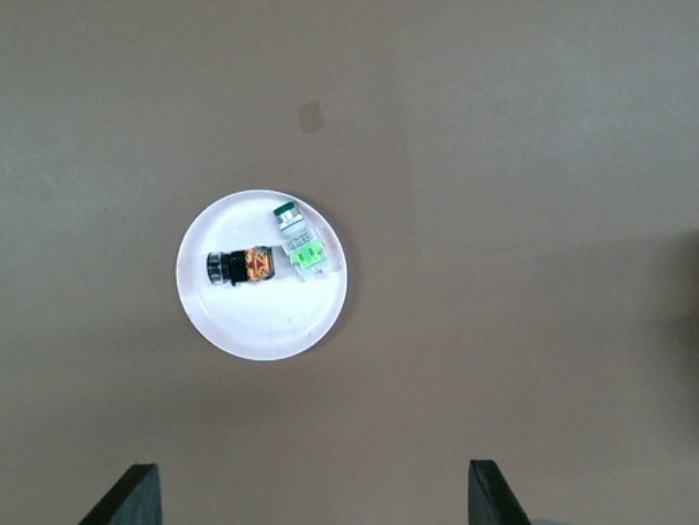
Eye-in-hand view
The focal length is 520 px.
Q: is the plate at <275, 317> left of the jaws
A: yes
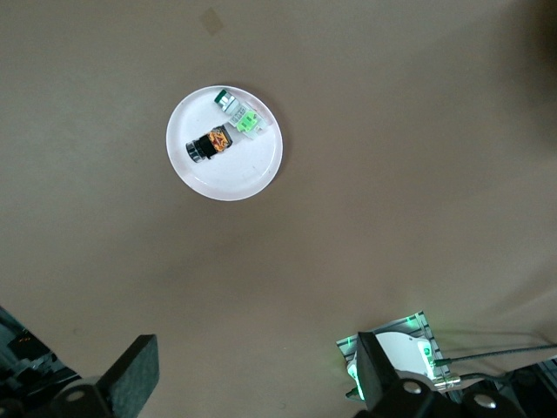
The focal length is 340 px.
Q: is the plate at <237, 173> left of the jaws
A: yes
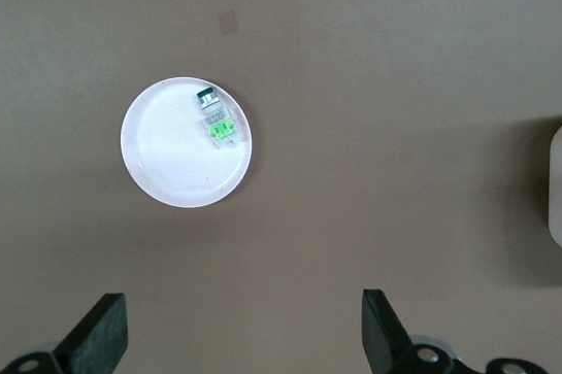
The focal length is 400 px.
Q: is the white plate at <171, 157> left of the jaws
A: yes
